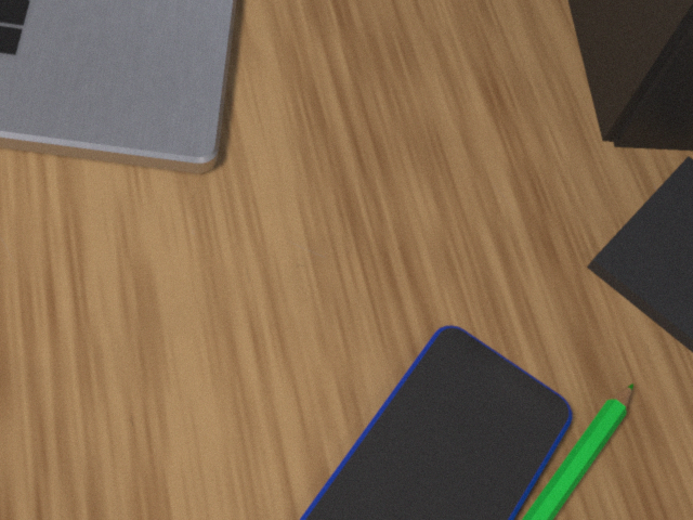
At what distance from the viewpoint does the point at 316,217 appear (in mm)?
490

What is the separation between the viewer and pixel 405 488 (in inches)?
16.58

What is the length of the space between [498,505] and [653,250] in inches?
6.22

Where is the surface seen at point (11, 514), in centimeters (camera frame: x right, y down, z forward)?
(-12.9, 9.8, 39.5)

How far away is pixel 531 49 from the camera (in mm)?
571

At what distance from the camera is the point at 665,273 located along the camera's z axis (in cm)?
50.1

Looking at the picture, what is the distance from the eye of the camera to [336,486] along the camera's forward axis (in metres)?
0.42

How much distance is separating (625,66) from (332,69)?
0.482 ft

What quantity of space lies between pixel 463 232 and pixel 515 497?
0.13 meters

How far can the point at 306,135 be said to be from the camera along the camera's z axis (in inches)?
20.20

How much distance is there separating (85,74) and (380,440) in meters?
0.22

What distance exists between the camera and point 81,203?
47.0cm

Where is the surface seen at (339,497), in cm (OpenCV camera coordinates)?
(-0.3, 9.5, 41.4)

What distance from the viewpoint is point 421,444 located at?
0.43m

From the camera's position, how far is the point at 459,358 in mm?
456

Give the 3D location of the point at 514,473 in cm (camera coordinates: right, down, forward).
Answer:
(7.0, 8.9, 43.3)

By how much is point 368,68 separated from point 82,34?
146 millimetres
